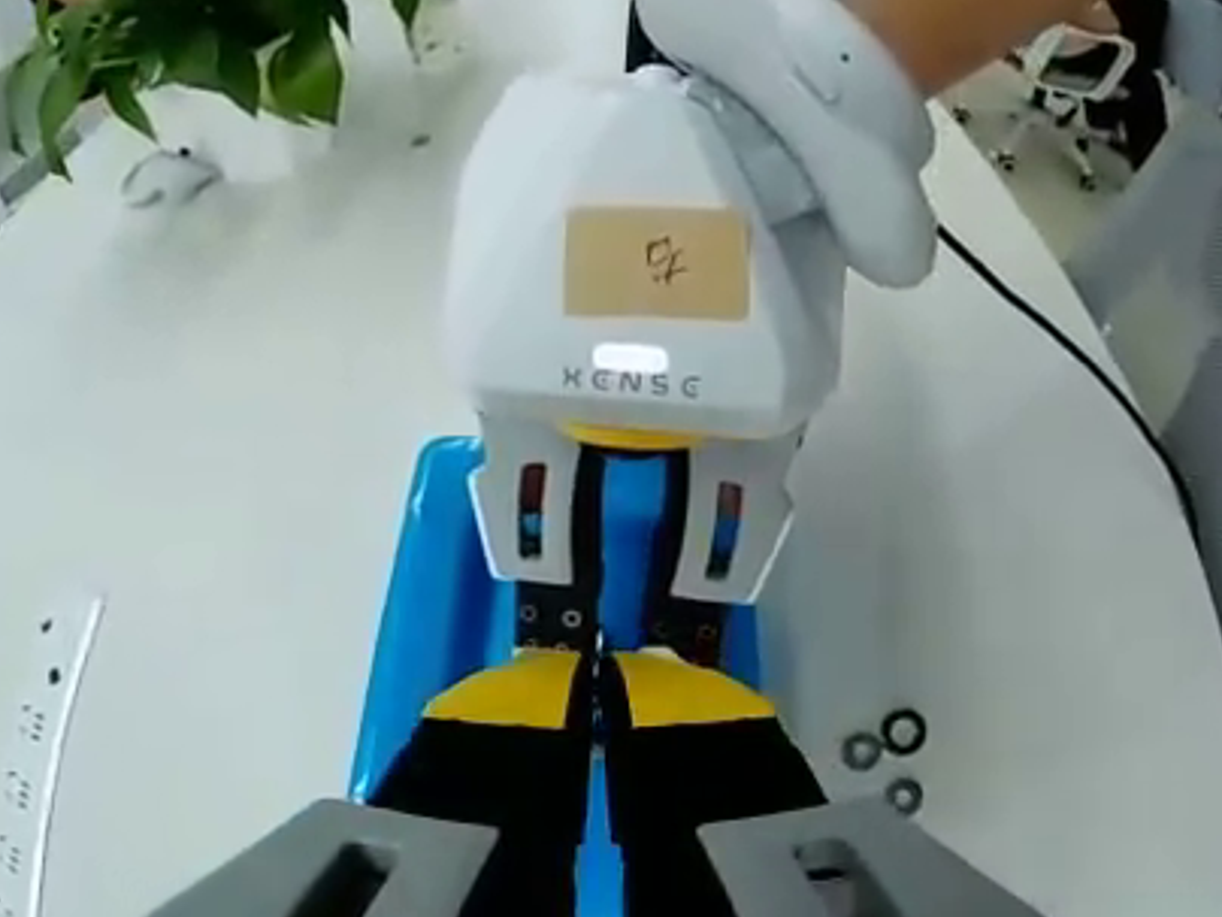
Answer down or up: on screen, which way is the blue container located at (449,612) from the tan sticker? Down
The blue container located at (449,612) is the destination. Which way should the tan sticker be pushed: left or right? Left
Against the blue container located at (449,612), is the tan sticker nearer to or farther from the camera? Reply closer or farther. Closer
Is the tan sticker narrow enough for a parallel gripper with a 30 mm stroke? Yes
